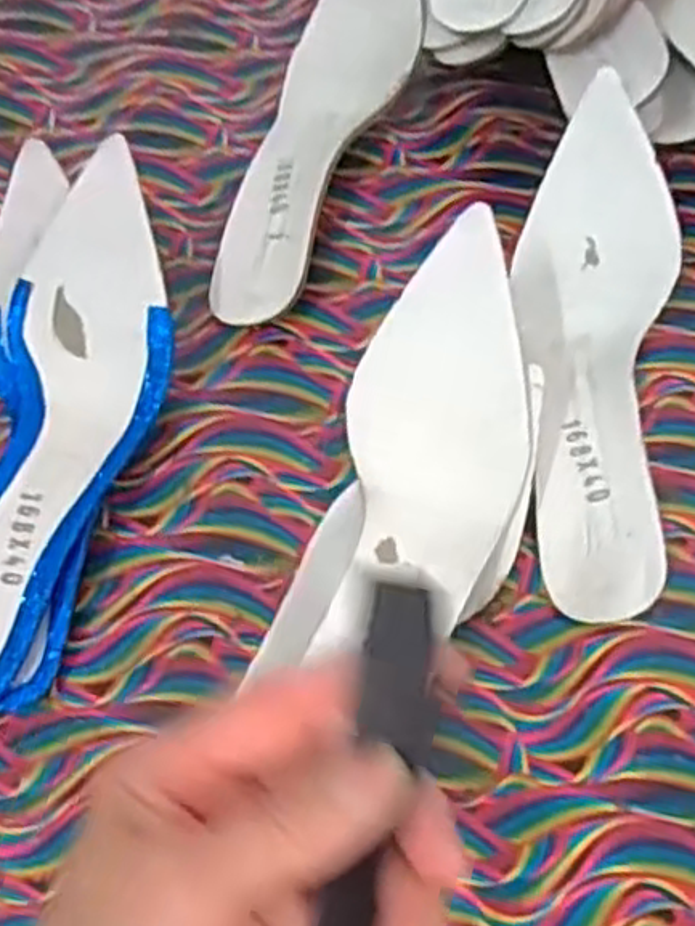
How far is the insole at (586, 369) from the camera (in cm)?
46.1
